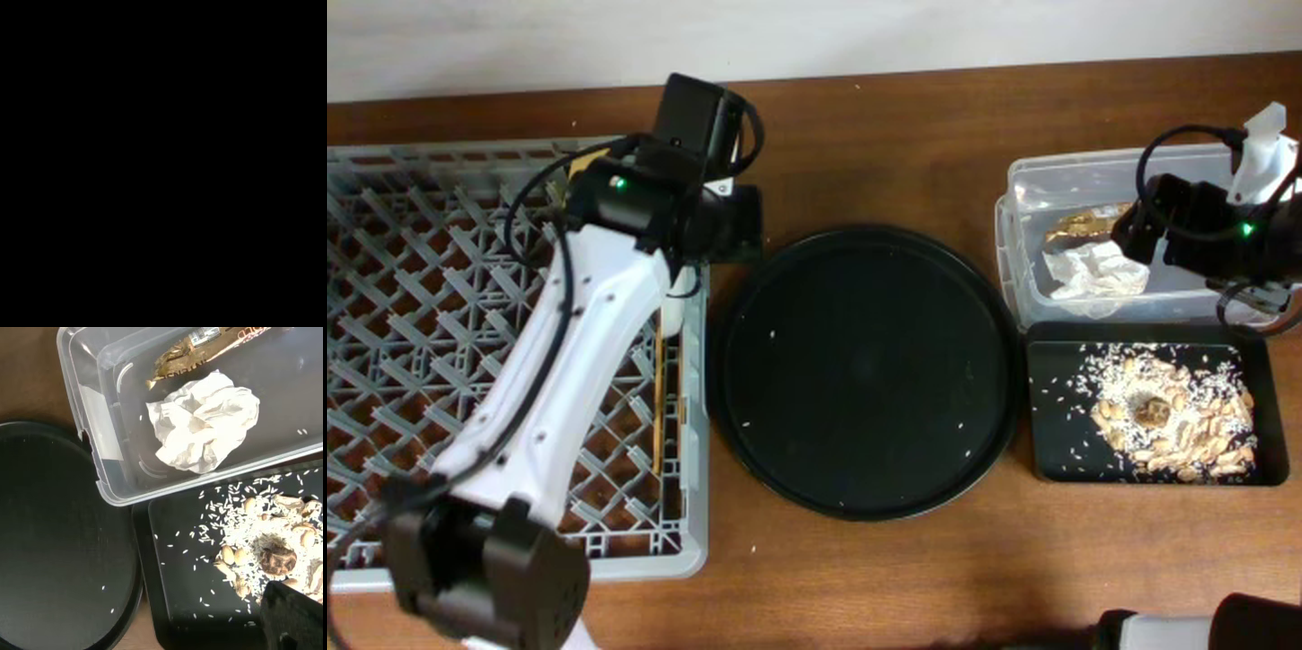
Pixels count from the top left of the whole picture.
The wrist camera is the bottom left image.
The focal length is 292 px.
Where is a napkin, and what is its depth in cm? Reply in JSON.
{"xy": [204, 420], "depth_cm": 29.7}
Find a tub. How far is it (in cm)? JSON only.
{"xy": [98, 426], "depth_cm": 29.7}
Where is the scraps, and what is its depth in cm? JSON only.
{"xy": [285, 552], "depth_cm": 30.8}
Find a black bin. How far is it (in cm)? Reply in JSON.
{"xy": [169, 597], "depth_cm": 36.1}
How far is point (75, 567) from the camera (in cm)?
40.0
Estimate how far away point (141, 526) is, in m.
0.362
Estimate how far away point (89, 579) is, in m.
0.395
